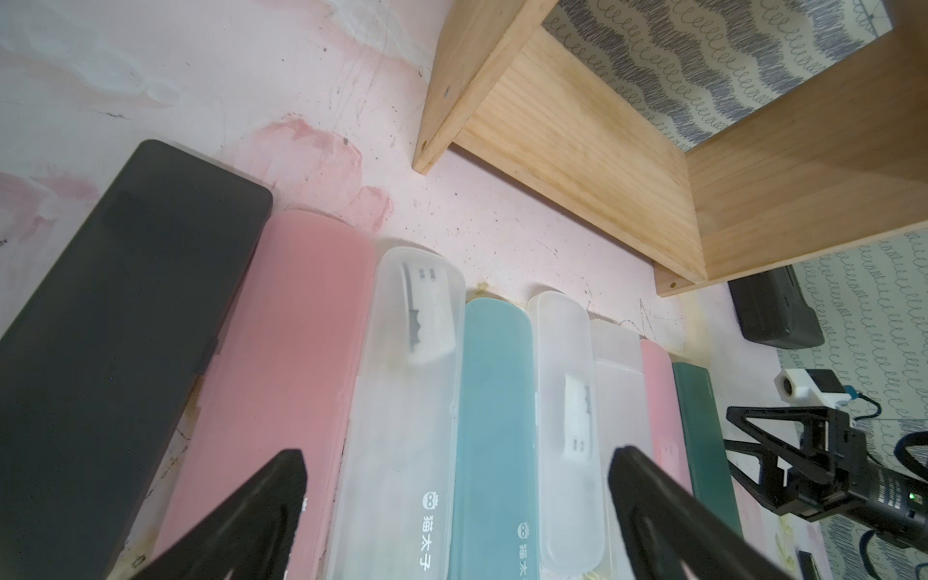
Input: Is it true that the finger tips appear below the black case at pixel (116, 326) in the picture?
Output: yes
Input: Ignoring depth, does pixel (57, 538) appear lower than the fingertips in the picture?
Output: yes
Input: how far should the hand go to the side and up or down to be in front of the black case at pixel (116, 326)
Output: left 0.162 m and up 0.001 m
